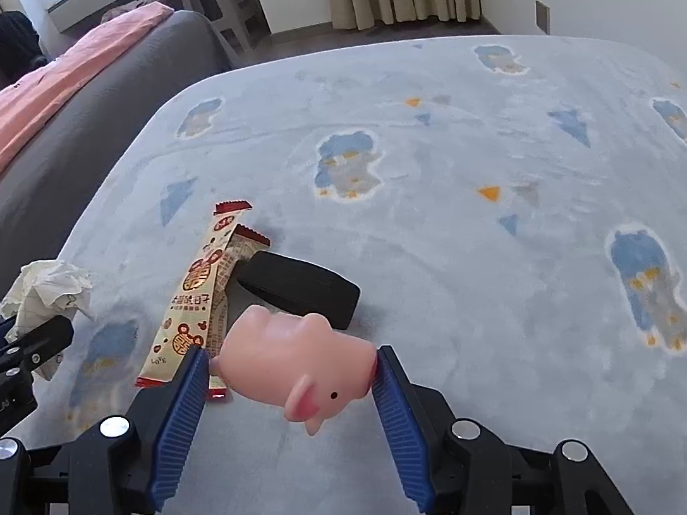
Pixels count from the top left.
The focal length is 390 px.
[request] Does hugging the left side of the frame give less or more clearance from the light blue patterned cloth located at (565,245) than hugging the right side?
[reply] more
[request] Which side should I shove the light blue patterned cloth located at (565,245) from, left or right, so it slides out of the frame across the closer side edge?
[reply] left
